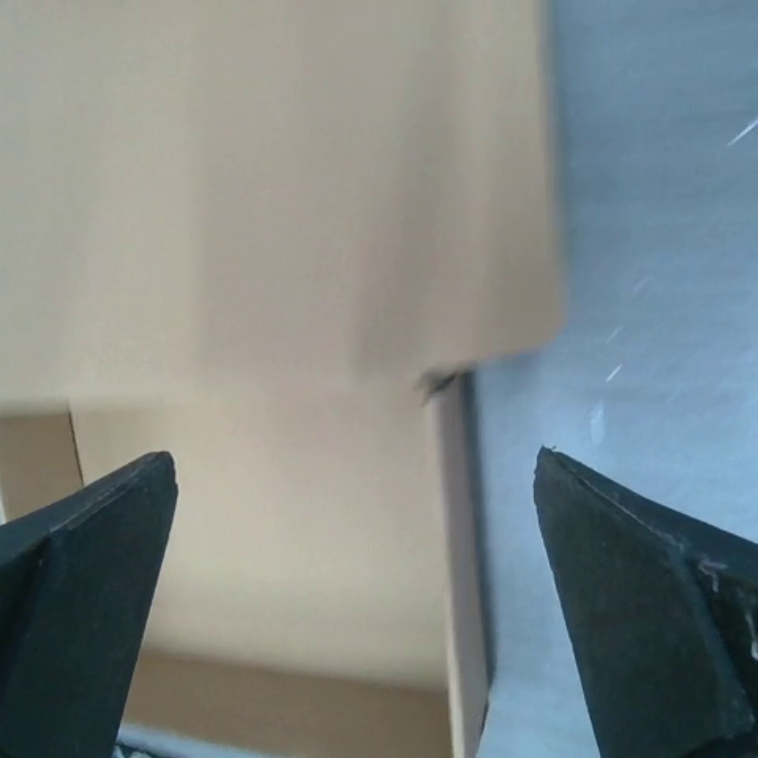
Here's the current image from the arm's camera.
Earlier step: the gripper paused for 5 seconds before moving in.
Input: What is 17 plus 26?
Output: It is 43.
Input: Compared with the jaws, is the spot at pixel (x=225, y=207) on the left or the right?
Output: Left
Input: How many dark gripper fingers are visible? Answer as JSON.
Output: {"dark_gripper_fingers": 2}
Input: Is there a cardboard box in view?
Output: Yes, a cardboard box is in view.
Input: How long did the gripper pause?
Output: 5 seconds
Input: distance camera the spot at pixel (x=225, y=207)
Give it in mm.
Output: 332 mm
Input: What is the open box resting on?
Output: A scratched blue-grey surface.
